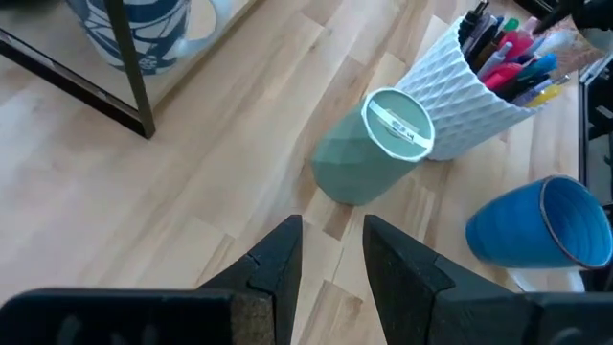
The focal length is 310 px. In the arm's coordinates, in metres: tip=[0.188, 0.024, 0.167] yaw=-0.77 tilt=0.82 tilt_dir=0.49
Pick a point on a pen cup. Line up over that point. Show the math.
Pen cup: pixel (471, 114)
Spot straight below the gripper: (255, 279)
Error right in the picture: about 0.183 m
Error up in the picture: about 0.149 m
Picture right, in the arm's axes = (cos(yaw), sin(yaw)) = (cos(-0.77), sin(-0.77)) = (0.718, -0.696)
Picture up, in the arm's axes = (-sin(yaw), cos(yaw)) = (0.696, 0.718)
Move = error right * picture right + error up * picture up = 0.183 * (0.718, -0.696) + 0.149 * (0.696, 0.718) = (0.235, -0.020) m
New position = tip + move = (0.188, 0.024) + (0.235, -0.020) = (0.423, 0.004) m
Length of the move = sqrt(0.235^2 + (-0.020)^2) = 0.236 m
Lined up before the move (within 0.02 m)? 0.236 >= 0.02, so no
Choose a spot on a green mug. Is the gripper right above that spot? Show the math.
Green mug: pixel (377, 143)
Spot straight below the gripper: (255, 279)
Error right in the picture: about 0.073 m
Error up in the picture: about 0.094 m
Picture right, in the arm's axes = (cos(yaw), sin(yaw)) = (cos(-0.77), sin(-0.77)) = (0.718, -0.696)
Picture up, in the arm's axes = (-sin(yaw), cos(yaw)) = (0.696, 0.718)
Move = error right * picture right + error up * picture up = 0.073 * (0.718, -0.696) + 0.094 * (0.696, 0.718) = (0.118, 0.017) m
New position = tip + move = (0.188, 0.024) + (0.118, 0.017) = (0.306, 0.041) m
Length of the move = sqrt(0.118^2 + 0.017^2) = 0.119 m
Lined up (within 0.02 m)? 0.119 >= 0.02, so no
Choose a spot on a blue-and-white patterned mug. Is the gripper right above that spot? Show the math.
Blue-and-white patterned mug: pixel (158, 17)
Spot straight below the gripper: (255, 279)
Error right in the picture: about -0.091 m
Error up in the picture: about 0.146 m
Picture right, in the arm's axes = (cos(yaw), sin(yaw)) = (cos(-0.77), sin(-0.77)) = (0.718, -0.696)
Picture up, in the arm's axes = (-sin(yaw), cos(yaw)) = (0.696, 0.718)
Move = error right * picture right + error up * picture up = -0.091 * (0.718, -0.696) + 0.146 * (0.696, 0.718) = (0.036, 0.168) m
New position = tip + move = (0.188, 0.024) + (0.036, 0.168) = (0.224, 0.192) m
Length of the move = sqrt(0.036^2 + 0.168^2) = 0.172 m
Lined up (within 0.02 m)? 0.172 >= 0.02, so no
